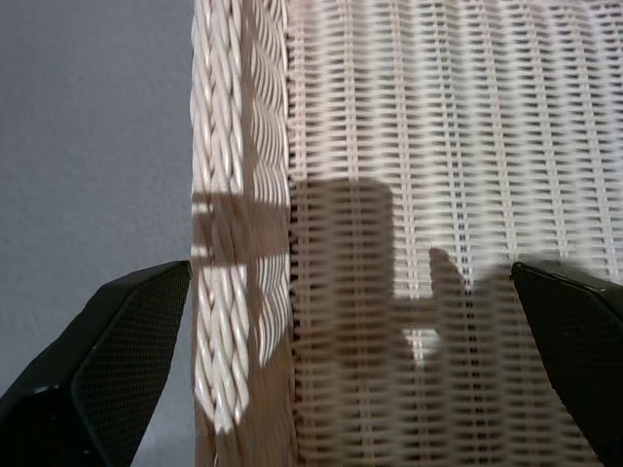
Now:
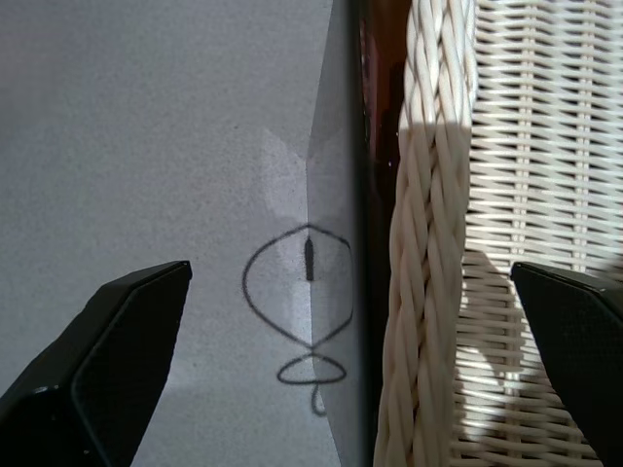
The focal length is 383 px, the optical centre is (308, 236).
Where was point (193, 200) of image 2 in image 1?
[128, 257]
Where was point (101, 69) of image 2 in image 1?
[18, 138]
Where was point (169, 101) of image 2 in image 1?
[92, 162]
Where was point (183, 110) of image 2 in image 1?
[107, 169]
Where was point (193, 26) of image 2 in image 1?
[106, 87]
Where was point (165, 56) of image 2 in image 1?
[82, 119]
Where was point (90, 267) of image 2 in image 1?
[30, 338]
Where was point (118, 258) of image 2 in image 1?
[59, 325]
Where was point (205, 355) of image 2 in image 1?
[160, 408]
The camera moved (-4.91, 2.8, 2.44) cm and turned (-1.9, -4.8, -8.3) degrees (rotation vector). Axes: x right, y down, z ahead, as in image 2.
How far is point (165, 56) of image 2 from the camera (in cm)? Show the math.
In image 1: (82, 119)
Lens distortion: small
Corrected for the turn = (82, 119) rotated by (1.9, 4.8, 8.3) degrees = (140, 82)
Shift in y = 82 − 56 = 26 px
Pixels from centre = 82 − 236 = -154 px
Depth = (focal length × move down − pixels from centre × move ahead) / shift = (383 × 2.8 − (-154) × 2.44) / 26 = (1072.4 − (-375.76)) / 26 = 1448.16 / 26 = 55.7 cm
